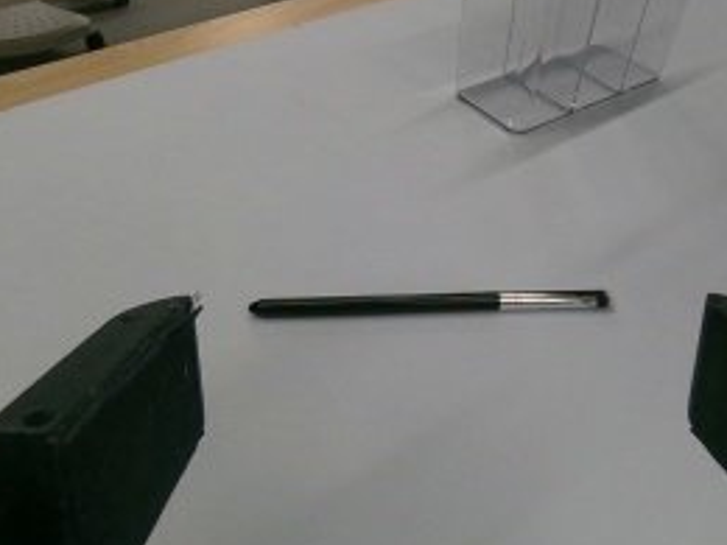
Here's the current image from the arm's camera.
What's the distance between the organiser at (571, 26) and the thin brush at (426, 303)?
169 mm

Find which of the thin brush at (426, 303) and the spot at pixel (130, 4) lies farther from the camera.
the spot at pixel (130, 4)

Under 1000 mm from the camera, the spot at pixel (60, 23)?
no

